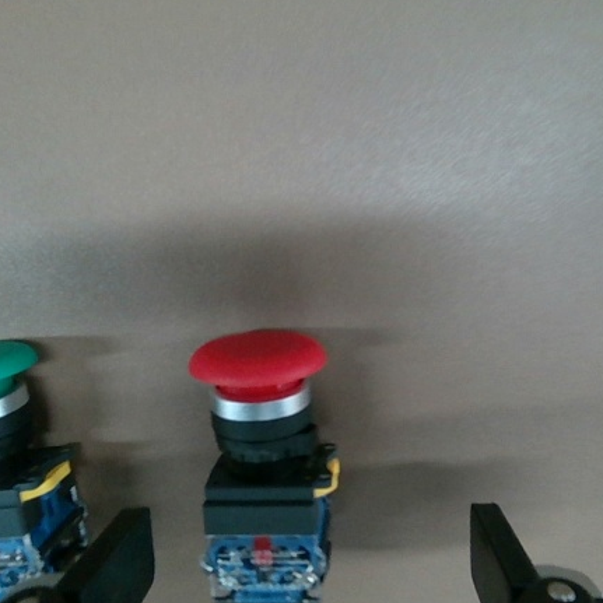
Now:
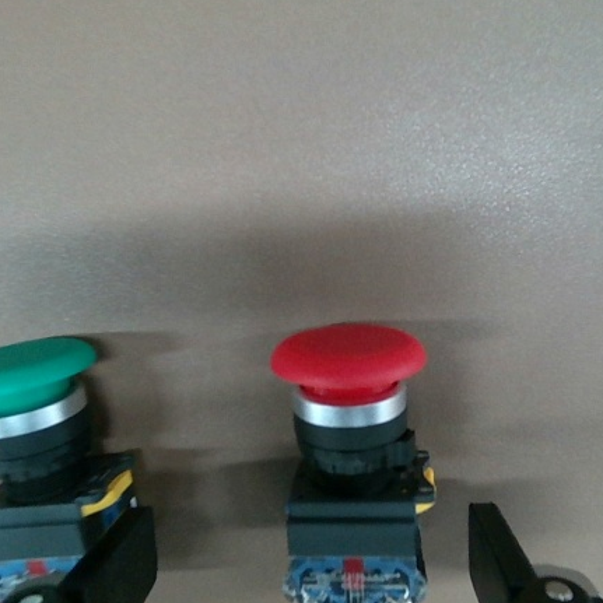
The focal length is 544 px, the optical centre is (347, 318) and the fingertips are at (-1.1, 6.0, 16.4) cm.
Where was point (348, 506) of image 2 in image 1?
[258, 490]
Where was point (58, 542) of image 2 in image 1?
out of view
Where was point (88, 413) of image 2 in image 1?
[30, 409]
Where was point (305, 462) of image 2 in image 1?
[220, 452]
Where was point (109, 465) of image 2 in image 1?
[50, 456]
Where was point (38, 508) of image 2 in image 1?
out of view
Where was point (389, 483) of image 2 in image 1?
[296, 470]
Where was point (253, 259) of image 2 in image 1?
[183, 271]
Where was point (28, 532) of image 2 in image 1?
out of view
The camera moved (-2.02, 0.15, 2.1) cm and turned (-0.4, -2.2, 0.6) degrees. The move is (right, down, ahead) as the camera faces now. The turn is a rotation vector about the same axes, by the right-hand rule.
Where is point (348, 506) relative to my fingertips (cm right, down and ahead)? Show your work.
In image 1: (258, 490)
Lens distortion: small
With the camera's turn undone = (258, 490) rotated by (0.4, 2.2, -0.6) degrees = (281, 486)
Disparity in x = 281 - 348 = -67 px
Pixels from centre = 281 - 347 = -66 px
Depth = (focal length · move right - pixels from centre · move ahead) / disparity = (544 · (-2.02) - (-66) · 2.1) / (-67) = (-1098.88 - (-138.6)) / (-67) = -960.28 / (-67) = 14.3 cm
Right of the camera = (x - centre x) · depth / focal length = (348 - 347) · 14.3 / 544 = 0.0 cm
Down from the camera = (y - centre y) · depth / focal length = (506 - 318) · 14.3 / 544 = 4.9 cm
Offset = (right, down, depth) - fingertips = (0.0, 4.9, 14.3) - (-1.1, 6.0, 16.4) = (1.1, -1.1, -2.1) cm
If I closed now, would that point be between the fingertips? maybe
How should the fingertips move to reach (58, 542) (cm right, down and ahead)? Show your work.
In image 1: out of view, so can't triangulate
Depth ≈ 14.6 cm
Right of the camera ≈ -7.9 cm
Down from the camera ≈ 6.1 cm
Offset = (right, down, depth) - fingertips = (-7.9, 6.1, 14.6) - (-1.1, 6.0, 16.4) = (-6.8, 0.1, -1.8) cm
If I closed now, would that point be between the fingertips? no
